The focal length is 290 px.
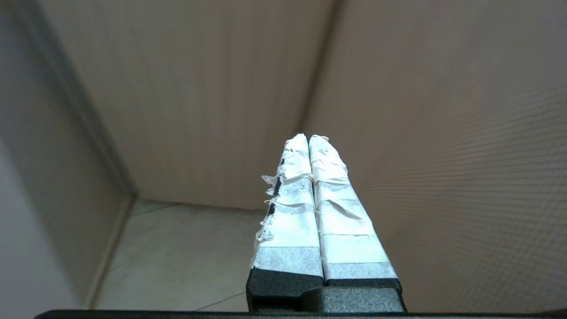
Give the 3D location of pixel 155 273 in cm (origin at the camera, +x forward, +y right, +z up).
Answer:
(82.7, -37.2, -32.2)

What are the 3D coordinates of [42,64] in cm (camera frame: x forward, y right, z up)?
(48.9, -41.5, 16.8)

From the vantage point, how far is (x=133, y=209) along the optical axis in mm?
937

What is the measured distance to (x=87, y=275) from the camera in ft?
2.36

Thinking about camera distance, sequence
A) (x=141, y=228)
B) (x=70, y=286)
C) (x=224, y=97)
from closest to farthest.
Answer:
(x=224, y=97)
(x=70, y=286)
(x=141, y=228)

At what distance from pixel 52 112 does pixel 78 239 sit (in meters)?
0.31

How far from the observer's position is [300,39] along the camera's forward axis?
0.43 m

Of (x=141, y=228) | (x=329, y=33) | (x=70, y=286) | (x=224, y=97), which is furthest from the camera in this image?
(x=141, y=228)

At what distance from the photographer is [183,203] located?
0.98 m

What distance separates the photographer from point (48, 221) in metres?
0.55

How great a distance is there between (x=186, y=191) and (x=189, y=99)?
39.7 cm

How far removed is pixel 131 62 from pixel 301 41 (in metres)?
0.29

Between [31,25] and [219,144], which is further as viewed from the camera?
[219,144]

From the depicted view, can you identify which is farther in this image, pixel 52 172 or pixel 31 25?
pixel 52 172

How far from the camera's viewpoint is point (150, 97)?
541 mm

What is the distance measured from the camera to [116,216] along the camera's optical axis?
842 mm

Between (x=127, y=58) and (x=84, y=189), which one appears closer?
(x=127, y=58)

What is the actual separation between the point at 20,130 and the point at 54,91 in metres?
0.10

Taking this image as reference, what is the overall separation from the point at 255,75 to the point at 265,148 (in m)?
0.21

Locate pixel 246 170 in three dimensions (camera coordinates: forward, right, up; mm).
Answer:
(750, -99, -20)

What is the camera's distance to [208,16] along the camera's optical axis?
0.41m

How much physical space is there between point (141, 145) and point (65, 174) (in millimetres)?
157

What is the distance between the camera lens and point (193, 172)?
2.519ft
